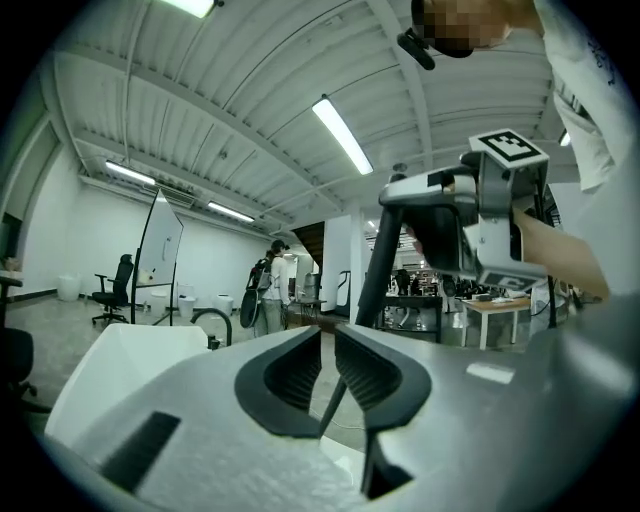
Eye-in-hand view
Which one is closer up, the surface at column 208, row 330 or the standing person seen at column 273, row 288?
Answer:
standing person seen at column 273, row 288
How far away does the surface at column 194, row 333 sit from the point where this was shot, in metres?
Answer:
0.847
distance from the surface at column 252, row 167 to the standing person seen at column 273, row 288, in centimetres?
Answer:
215.8
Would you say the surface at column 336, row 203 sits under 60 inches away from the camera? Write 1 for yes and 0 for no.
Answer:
0
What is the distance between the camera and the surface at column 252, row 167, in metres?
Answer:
2.349
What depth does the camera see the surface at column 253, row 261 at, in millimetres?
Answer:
4973
